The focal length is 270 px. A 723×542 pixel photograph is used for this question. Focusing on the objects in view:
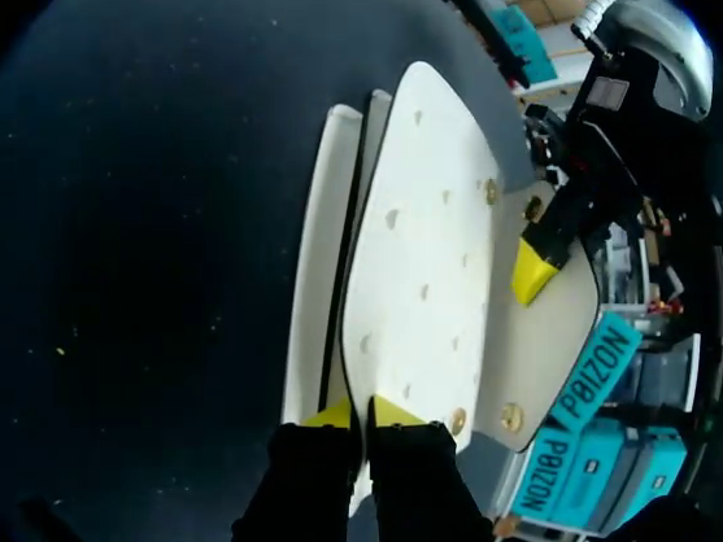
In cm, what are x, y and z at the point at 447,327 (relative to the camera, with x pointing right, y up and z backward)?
(4.7, -3.1, -14.5)

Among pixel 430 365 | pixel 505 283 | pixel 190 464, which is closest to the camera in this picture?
pixel 190 464

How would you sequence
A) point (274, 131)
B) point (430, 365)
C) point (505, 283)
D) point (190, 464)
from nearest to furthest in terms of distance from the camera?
point (190, 464), point (274, 131), point (430, 365), point (505, 283)

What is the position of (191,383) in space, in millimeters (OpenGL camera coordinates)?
(-65, -41, -83)

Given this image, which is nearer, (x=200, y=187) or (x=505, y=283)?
(x=200, y=187)

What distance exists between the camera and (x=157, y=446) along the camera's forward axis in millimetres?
68

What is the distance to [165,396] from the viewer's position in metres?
0.075

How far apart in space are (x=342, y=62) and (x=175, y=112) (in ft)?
0.371

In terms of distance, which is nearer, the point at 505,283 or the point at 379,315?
the point at 379,315

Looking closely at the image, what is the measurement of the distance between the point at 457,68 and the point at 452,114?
227 millimetres

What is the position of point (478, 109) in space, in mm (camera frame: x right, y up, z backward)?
(151, 217, -295)

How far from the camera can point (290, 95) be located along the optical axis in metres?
0.119

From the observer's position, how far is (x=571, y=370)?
0.122m

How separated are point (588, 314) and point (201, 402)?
0.198 m

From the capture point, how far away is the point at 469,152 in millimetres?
159

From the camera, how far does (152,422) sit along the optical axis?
0.069 metres

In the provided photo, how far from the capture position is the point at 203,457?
8.0 cm

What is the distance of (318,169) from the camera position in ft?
0.421

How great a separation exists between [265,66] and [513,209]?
188 millimetres

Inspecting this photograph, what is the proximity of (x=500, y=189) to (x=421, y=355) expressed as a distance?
14.3 centimetres

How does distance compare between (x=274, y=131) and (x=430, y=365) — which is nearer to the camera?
(x=274, y=131)

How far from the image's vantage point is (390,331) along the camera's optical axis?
114mm

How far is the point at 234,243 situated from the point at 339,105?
0.100 m
